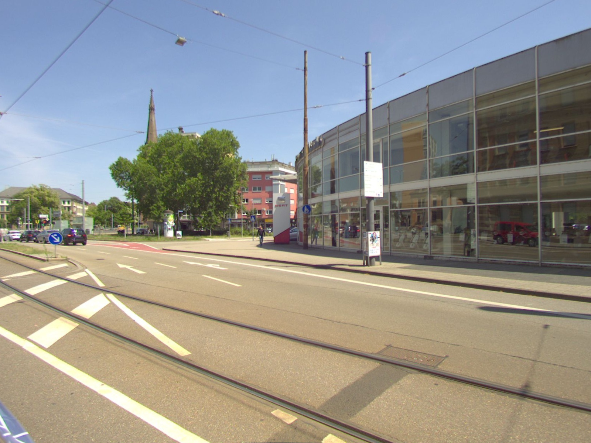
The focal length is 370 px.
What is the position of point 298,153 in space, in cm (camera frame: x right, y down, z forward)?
(21, -520, 2889)

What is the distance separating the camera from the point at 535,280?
9.24 meters

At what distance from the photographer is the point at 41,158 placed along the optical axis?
21723 millimetres

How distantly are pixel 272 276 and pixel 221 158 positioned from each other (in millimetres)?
55807

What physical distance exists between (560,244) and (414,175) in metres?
5.69

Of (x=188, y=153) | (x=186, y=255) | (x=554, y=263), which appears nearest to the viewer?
(x=554, y=263)

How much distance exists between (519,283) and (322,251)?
42.8 feet

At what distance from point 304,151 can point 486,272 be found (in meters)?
14.7

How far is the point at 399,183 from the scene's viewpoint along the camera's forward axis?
16959 mm

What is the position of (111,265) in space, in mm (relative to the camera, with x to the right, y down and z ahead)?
(-7644, 1792, 15071)

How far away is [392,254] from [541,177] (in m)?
6.75

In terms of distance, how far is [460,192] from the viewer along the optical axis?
15.7m

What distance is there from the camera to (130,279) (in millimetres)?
10332

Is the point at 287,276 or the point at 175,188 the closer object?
the point at 287,276

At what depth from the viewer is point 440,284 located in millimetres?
9525

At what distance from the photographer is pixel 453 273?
35.1ft

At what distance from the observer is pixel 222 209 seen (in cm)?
6731

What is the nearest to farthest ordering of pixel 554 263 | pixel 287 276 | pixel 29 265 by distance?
pixel 287 276
pixel 554 263
pixel 29 265

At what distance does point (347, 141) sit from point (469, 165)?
279 inches

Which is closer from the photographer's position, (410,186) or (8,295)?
(8,295)

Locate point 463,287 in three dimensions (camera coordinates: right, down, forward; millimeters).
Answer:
(4040, 1541, 9020)

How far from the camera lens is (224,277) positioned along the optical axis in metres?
10.9

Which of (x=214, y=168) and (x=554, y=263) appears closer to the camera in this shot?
(x=554, y=263)
